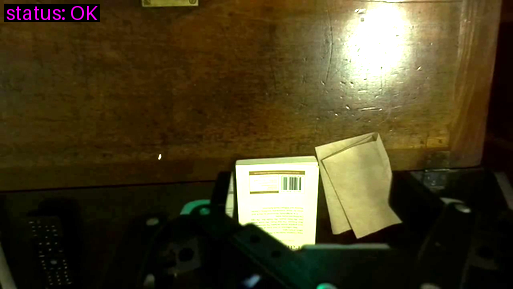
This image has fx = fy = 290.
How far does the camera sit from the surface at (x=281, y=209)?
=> 47.4 centimetres
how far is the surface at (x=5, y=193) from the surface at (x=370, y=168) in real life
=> 59.3 centimetres
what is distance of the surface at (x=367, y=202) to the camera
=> 50.3 centimetres
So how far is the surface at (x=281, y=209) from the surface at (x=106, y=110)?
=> 30.9 centimetres
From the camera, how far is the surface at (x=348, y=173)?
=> 48.5 centimetres
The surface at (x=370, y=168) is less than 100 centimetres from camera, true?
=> yes
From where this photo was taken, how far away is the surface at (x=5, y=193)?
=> 47.5 centimetres
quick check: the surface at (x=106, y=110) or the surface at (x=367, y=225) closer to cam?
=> the surface at (x=106, y=110)
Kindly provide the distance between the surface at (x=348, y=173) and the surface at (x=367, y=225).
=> 11.1 centimetres
